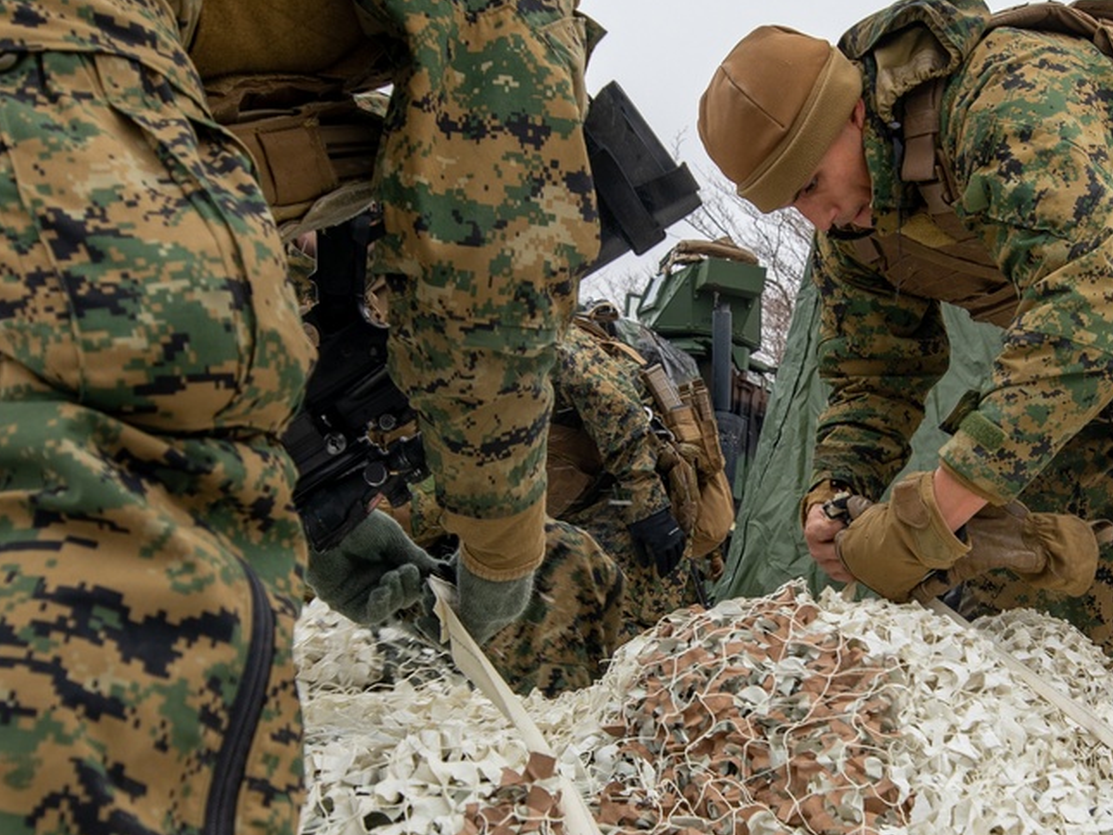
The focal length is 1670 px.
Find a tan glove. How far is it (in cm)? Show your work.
Location: (1032, 549)
Edges: (968, 546), (1100, 551)
Size in the image = sqrt((1100 - 968)^2 + (551 - 546)^2) = 132 px
Real size ≈ 16.6 cm
Distance = focal length * real size / size in the image = 1670 * 16.6 / 132 = 210.0 cm
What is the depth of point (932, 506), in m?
2.008
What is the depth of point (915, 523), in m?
2.035
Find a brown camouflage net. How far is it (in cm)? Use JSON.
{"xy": [753, 834], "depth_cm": 156.7}
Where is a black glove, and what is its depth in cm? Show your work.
Location: (371, 571)
Edges: (309, 583), (439, 561)
Size in the image = sqrt((439 - 309)^2 + (583 - 561)^2) = 132 px
Real size ≈ 13.9 cm
Distance = focal length * real size / size in the image = 1670 * 13.9 / 132 = 175.9 cm
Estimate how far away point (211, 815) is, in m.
1.038
